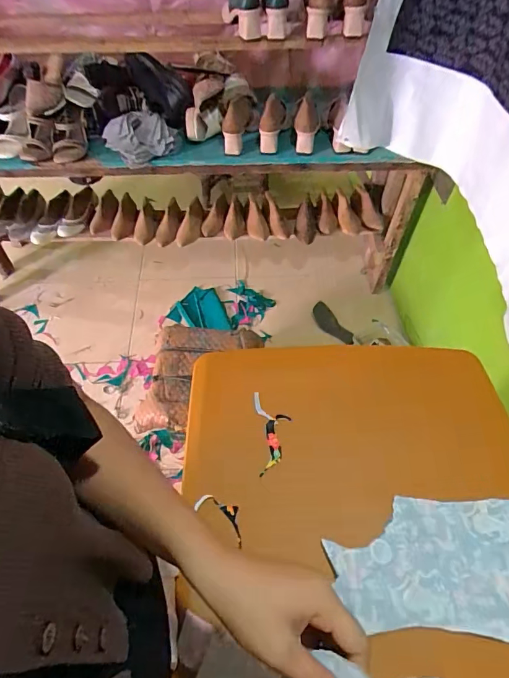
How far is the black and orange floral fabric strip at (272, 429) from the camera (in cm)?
59.7
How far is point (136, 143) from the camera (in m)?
1.131
